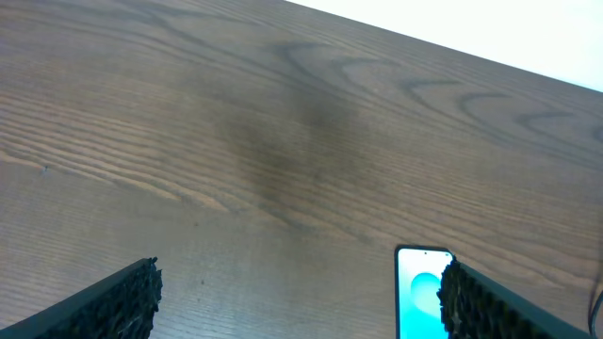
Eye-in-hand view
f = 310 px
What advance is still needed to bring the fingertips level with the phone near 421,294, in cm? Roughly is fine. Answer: 19 cm
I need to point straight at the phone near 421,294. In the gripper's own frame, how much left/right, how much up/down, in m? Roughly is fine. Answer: 0.14 m right, 0.22 m down
